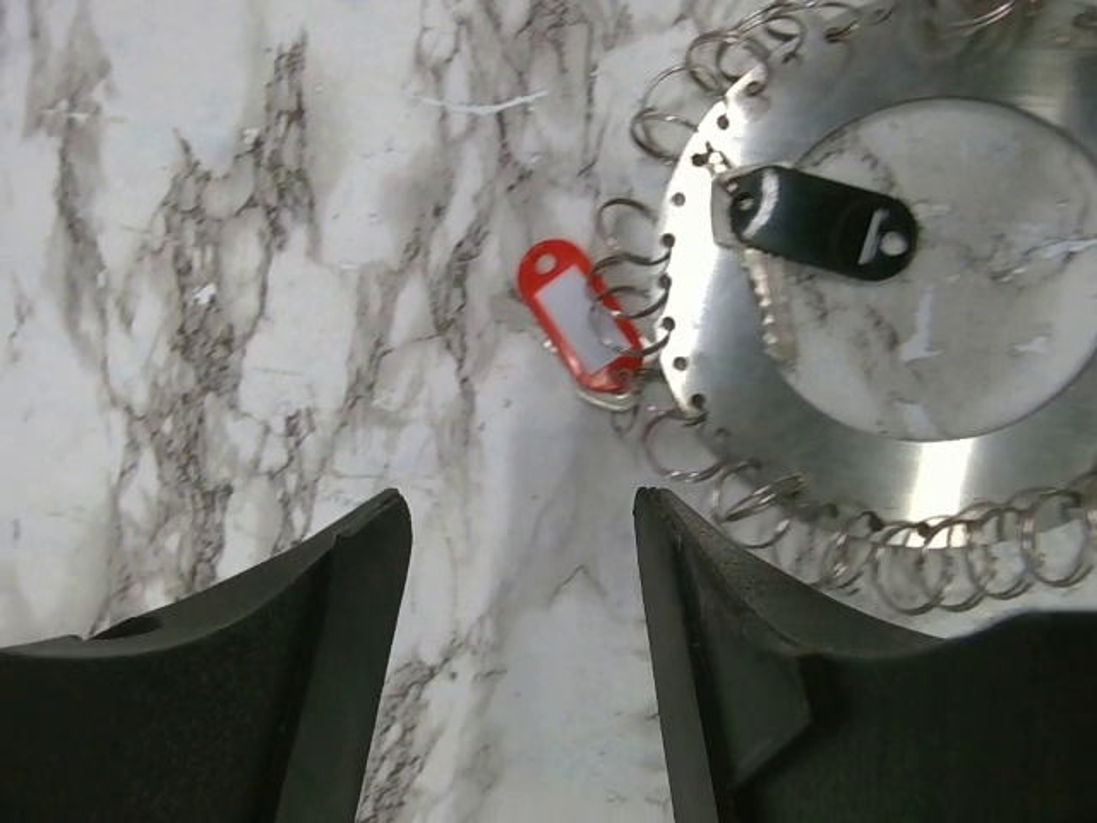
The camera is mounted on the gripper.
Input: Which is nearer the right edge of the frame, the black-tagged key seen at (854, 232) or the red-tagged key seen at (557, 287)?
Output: The black-tagged key
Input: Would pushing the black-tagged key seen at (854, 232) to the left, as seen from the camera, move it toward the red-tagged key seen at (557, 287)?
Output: Yes
